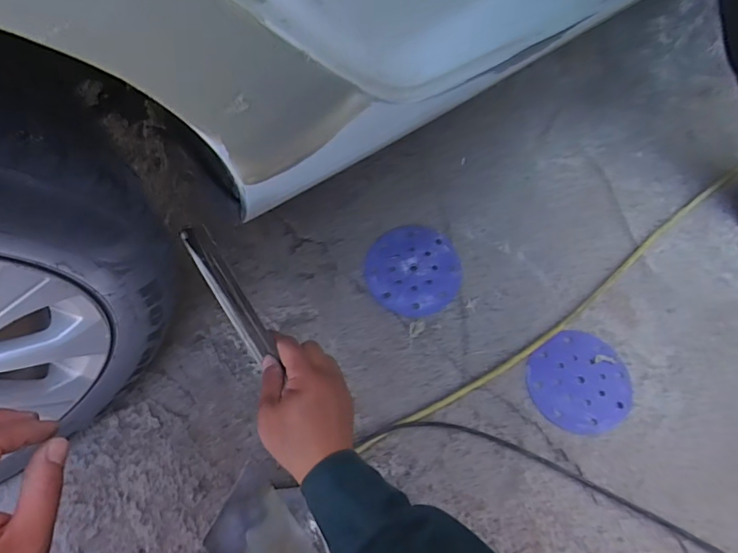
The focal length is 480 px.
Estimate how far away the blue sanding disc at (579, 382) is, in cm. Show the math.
Edges: (525, 384), (632, 384)
True size ≈ 15.0 cm
Size in pixels = 632 - 525 = 107 px
Depth = focal length * true size / size in pixels = 480 * 15.0 / 107 = 67.3 cm
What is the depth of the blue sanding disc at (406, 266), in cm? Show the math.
Edges: (363, 272), (462, 272)
True size ≈ 15.1 cm
Size in pixels = 462 - 363 = 99 px
Depth = focal length * true size / size in pixels = 480 * 15.1 / 99 = 73.2 cm
